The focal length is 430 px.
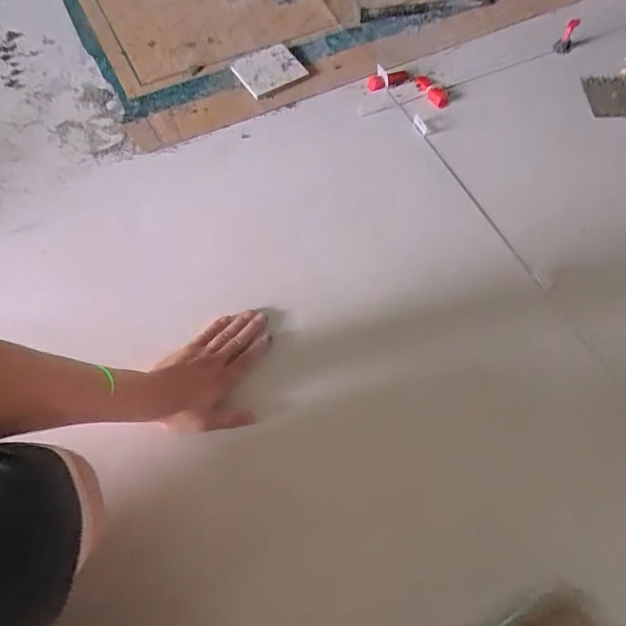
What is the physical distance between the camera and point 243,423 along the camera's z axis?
1.768ft

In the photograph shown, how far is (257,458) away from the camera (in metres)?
0.552

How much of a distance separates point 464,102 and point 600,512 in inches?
27.02

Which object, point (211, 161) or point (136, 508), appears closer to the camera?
point (136, 508)

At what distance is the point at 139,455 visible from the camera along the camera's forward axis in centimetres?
52.7

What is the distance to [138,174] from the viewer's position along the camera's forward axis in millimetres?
704

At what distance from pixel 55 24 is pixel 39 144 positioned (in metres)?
0.291

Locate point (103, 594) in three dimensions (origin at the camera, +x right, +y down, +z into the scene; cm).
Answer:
(-23.9, 32.2, 51.6)

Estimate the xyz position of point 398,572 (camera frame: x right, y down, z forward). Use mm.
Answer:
(109, 328, 545)

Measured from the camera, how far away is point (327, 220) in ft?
2.568

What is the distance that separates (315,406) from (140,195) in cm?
44.6

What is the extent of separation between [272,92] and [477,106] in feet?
1.200

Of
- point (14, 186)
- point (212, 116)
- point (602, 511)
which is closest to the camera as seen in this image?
point (602, 511)

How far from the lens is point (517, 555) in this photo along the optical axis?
1.734ft

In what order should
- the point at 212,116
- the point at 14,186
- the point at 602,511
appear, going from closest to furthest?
the point at 602,511 < the point at 14,186 < the point at 212,116

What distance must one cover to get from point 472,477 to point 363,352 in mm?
213

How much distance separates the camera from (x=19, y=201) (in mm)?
681

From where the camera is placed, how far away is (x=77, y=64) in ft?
2.538

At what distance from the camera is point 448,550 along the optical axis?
54.4 cm

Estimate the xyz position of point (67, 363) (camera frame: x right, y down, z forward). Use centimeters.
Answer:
(-23.5, 4.8, 43.2)

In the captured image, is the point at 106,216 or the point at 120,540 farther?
the point at 106,216

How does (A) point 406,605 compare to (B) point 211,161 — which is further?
(B) point 211,161

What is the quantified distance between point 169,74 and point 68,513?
66.6 centimetres
